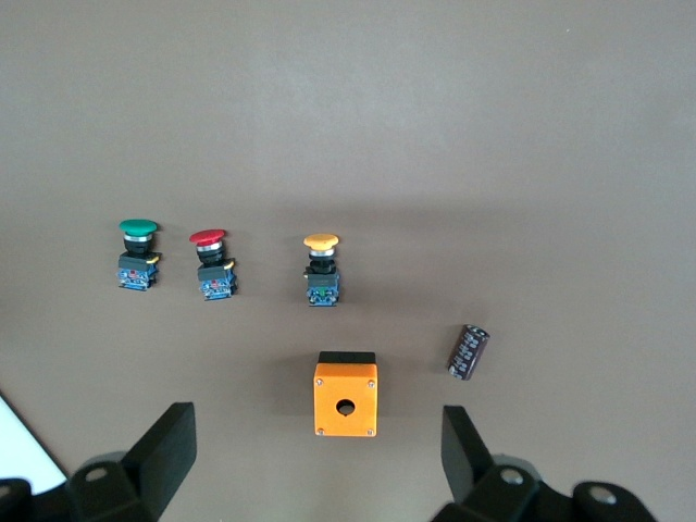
[request] From what the wrist cam shows, up or down to be dead-on the green-capped button at [134, 227]?
[reply] Up
[request] fingertips to the orange box at [346, 386], forward component along the tool axis only, in inches? A rough figure will do.
[reply] 12 in
[request] How far is the green-capped button at [134, 227] beyond where the jaws currently end, along the gripper axis, in inches? A rough figure will do.
[reply] 12 in
[request] How far do the fingertips need to slide left or right to match up with the green-capped button at [134, 227], in inches? A rough figure will do.
[reply] Left by 9 in
